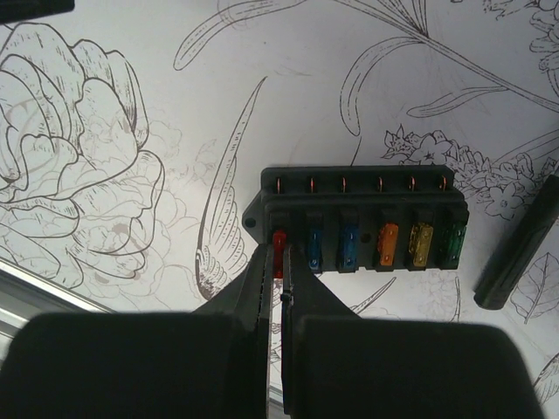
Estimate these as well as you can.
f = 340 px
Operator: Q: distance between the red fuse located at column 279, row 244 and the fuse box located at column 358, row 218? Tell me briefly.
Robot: Close to 3.6 centimeters.
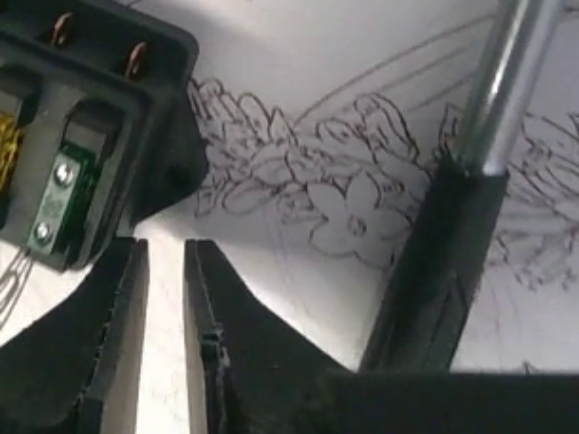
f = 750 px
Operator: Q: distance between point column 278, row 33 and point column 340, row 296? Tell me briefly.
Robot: Close to 5.7 centimeters.
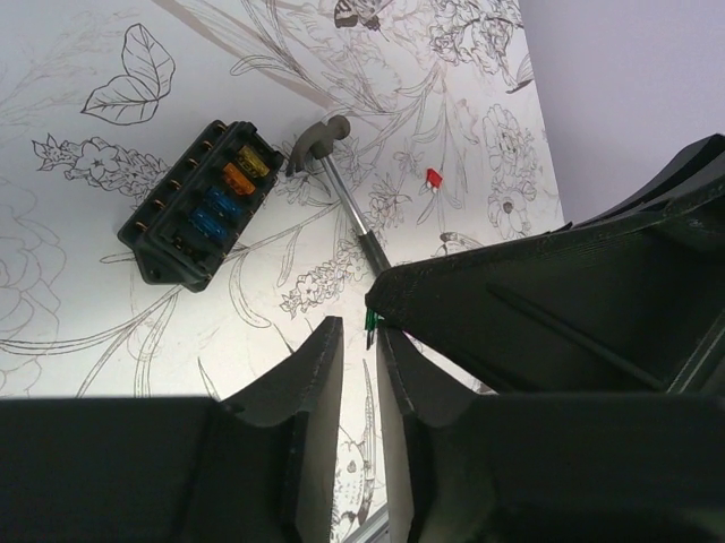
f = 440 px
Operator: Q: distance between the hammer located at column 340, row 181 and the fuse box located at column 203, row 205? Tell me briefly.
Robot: Close to 12.2 centimeters.
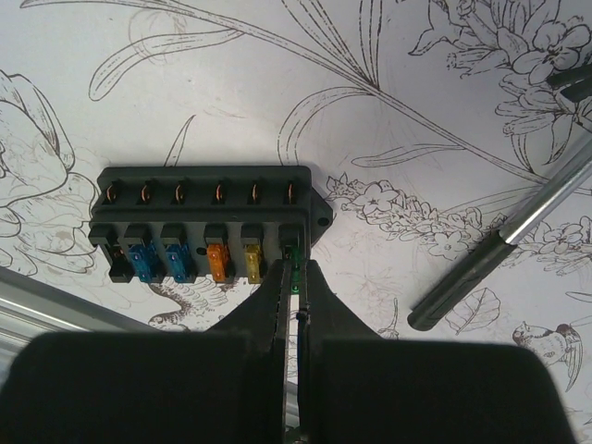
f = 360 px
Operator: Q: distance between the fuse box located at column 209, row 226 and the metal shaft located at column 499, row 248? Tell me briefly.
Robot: Close to 13.7 centimeters.
